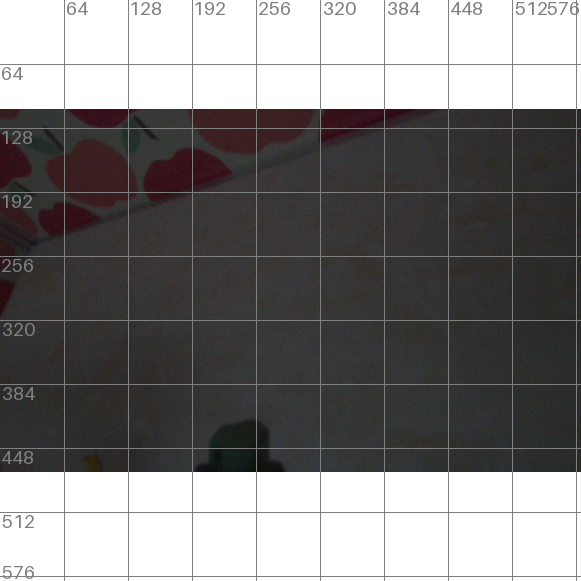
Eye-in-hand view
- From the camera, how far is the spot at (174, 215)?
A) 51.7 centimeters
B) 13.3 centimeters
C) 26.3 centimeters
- A) 51.7 centimeters
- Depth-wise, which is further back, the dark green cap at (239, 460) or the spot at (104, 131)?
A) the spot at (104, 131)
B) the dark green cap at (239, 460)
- A) the spot at (104, 131)
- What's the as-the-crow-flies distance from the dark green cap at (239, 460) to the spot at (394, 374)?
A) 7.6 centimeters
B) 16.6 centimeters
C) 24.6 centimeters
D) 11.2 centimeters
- C) 24.6 centimeters
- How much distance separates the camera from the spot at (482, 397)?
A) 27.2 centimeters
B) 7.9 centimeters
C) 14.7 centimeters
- A) 27.2 centimeters
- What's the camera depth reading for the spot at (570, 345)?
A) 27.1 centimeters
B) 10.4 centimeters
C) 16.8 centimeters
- A) 27.1 centimeters
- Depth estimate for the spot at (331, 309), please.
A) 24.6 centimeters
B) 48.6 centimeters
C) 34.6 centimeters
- C) 34.6 centimeters
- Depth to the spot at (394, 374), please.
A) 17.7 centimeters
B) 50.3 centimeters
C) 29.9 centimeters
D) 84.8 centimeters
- C) 29.9 centimeters
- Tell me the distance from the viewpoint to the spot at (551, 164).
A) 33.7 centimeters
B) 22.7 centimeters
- A) 33.7 centimeters
